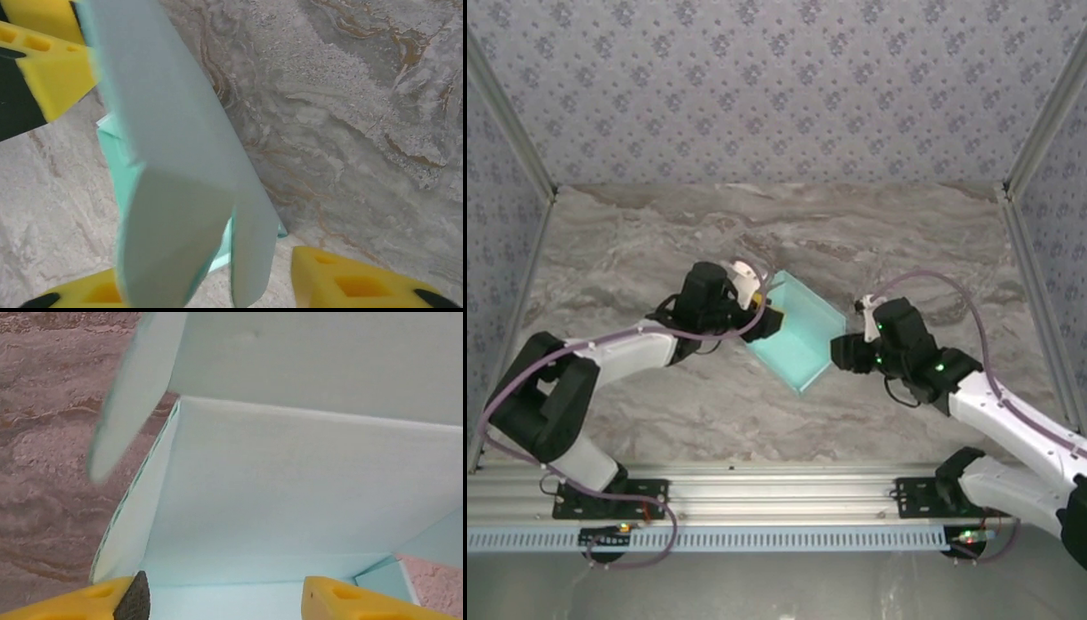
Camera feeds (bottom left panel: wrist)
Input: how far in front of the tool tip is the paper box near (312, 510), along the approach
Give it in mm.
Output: Around 50 millimeters forward.
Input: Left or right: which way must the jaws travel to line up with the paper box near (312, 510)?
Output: Right, that's it.
